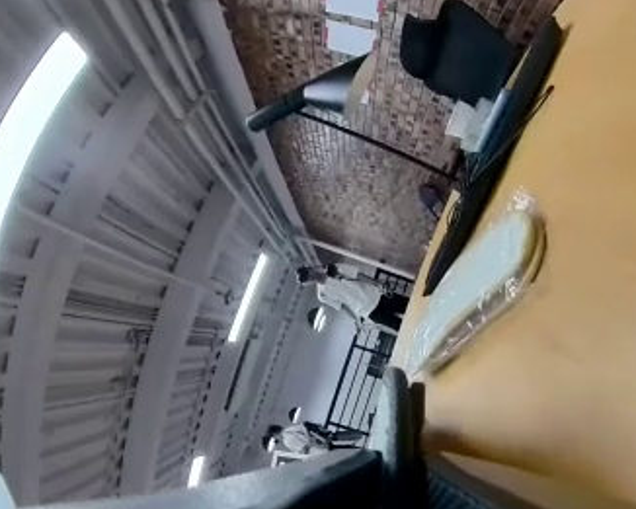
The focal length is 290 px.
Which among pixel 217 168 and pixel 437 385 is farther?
pixel 217 168

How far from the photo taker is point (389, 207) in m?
3.328

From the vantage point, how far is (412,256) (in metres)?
4.339

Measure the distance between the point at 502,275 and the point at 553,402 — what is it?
10.8cm

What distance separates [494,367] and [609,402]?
0.119 m

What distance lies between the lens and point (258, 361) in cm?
500.2

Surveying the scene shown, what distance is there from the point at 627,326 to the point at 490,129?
1.202 feet

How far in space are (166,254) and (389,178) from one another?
7.847 ft

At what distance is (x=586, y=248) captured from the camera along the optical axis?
0.406 ft

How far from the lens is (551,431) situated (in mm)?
95

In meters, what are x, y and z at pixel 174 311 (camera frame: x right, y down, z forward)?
(-1.566, 0.561, 3.162)

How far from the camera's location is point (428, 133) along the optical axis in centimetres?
203.7

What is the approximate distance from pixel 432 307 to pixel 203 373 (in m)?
4.839

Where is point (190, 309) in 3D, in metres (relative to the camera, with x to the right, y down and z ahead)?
(-1.384, 0.544, 3.160)

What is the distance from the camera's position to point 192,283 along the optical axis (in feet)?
10.076

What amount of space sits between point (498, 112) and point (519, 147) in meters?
0.066

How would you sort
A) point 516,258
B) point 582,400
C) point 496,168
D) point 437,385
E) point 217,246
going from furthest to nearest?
point 217,246
point 496,168
point 437,385
point 516,258
point 582,400

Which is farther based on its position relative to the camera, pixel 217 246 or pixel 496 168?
pixel 217 246

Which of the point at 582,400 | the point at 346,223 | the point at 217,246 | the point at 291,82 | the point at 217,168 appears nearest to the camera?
the point at 582,400

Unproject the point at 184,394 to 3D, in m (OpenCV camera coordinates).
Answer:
(-2.009, 1.911, 3.959)

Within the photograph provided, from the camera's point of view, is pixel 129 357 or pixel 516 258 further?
pixel 129 357

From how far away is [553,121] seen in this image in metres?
0.227

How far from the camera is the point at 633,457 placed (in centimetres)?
4.7
